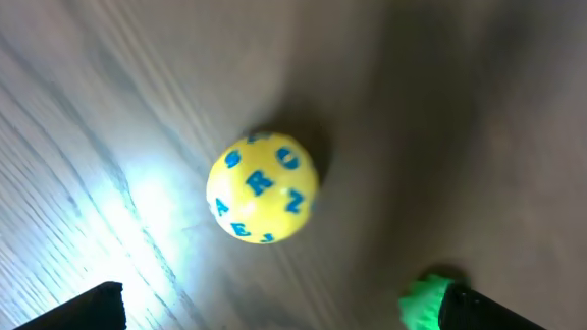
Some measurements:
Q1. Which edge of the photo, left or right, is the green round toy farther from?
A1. Left

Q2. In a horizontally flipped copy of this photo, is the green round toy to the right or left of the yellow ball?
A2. Left

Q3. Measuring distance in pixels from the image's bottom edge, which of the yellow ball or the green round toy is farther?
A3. The yellow ball

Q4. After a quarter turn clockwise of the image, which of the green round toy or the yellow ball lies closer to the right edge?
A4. The yellow ball

